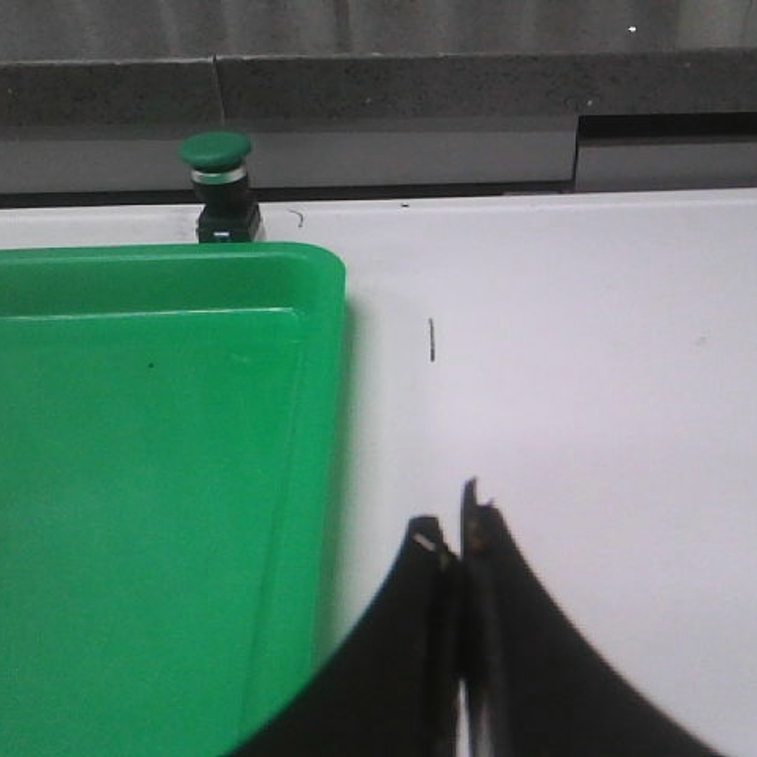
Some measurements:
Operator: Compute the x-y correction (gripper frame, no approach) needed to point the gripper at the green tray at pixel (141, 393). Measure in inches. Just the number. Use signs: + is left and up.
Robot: [+5.6, -2.7]
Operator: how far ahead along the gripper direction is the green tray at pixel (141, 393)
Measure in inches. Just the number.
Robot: 9.0
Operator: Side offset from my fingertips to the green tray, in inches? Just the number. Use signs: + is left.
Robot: +5.6
